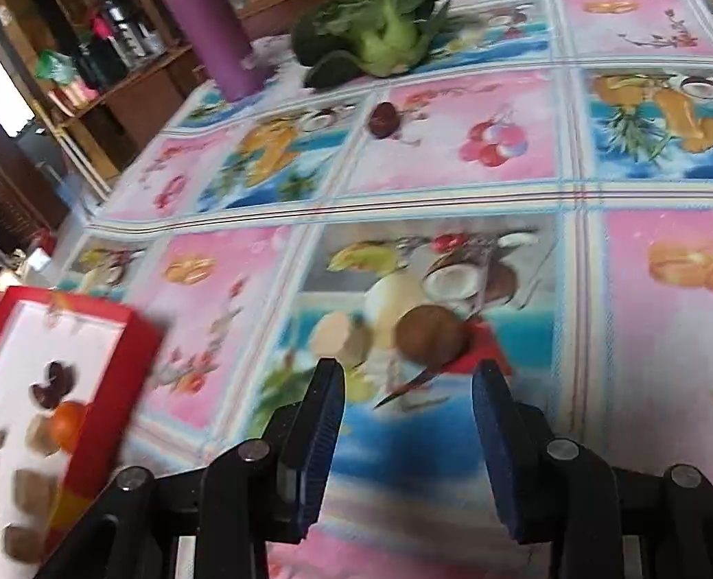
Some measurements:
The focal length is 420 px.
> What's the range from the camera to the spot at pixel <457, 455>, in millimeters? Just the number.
134
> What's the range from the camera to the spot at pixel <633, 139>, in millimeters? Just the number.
180
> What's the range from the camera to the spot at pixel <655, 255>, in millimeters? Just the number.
141
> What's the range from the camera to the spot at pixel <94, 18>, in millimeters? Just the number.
1342
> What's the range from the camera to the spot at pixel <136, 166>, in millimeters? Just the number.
419
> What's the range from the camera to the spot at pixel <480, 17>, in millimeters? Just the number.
334
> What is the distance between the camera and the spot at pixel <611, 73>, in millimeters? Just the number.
220
